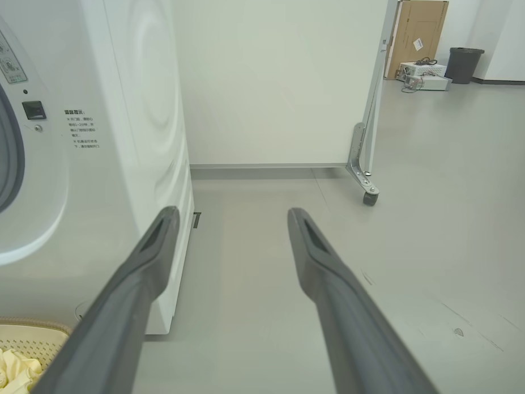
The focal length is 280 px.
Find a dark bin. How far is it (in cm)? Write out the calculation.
Position in the image: (463, 62)
Endpoints: (448, 62), (475, 68)
Span in the image = √((475 − 448)² + (68 − 62)²) = 28 px
Real span ≈ 23.4 cm
Depth = focal length × real span / span in the image = 280 × 23.4 / 28 = 234.0 cm
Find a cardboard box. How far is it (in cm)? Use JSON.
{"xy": [418, 37], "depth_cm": 252.7}
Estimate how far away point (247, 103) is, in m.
0.91
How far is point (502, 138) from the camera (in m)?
1.33
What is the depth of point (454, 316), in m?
0.56
